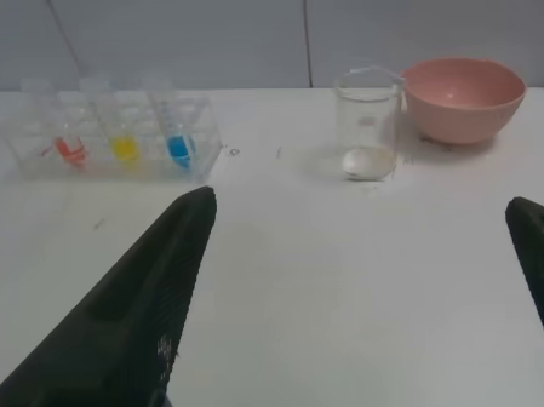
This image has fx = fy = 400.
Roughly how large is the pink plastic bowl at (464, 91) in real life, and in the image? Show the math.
Physical size ≈ 12.7 cm
Edge pixels: (407, 101), (521, 101)
Apparent size = 521 − 407 = 114 px
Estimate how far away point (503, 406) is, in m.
0.28
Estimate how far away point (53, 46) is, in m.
0.65
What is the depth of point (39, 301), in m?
0.37
